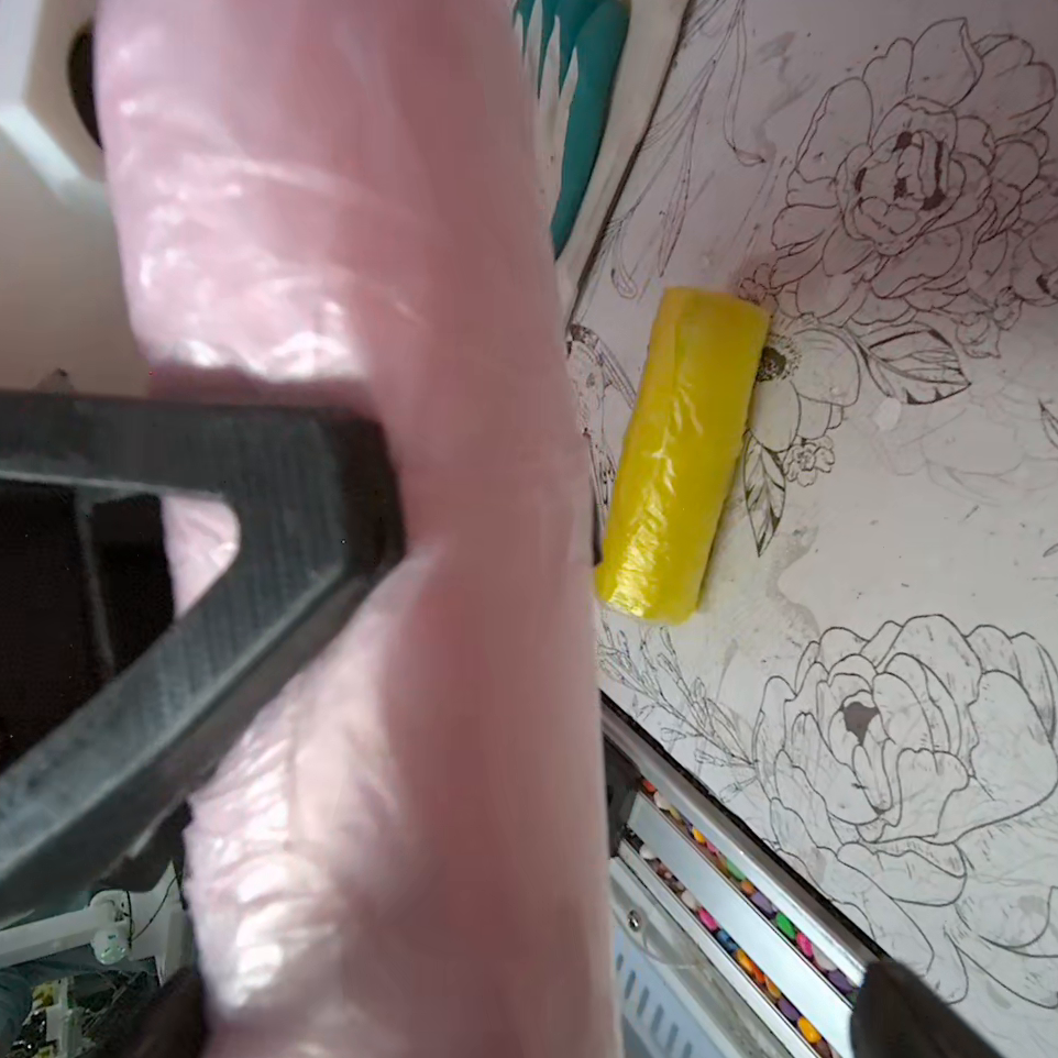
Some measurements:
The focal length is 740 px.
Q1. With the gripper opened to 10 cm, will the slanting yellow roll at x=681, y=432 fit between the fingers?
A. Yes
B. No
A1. A

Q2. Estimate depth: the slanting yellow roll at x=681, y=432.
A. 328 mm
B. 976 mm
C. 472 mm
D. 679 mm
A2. A

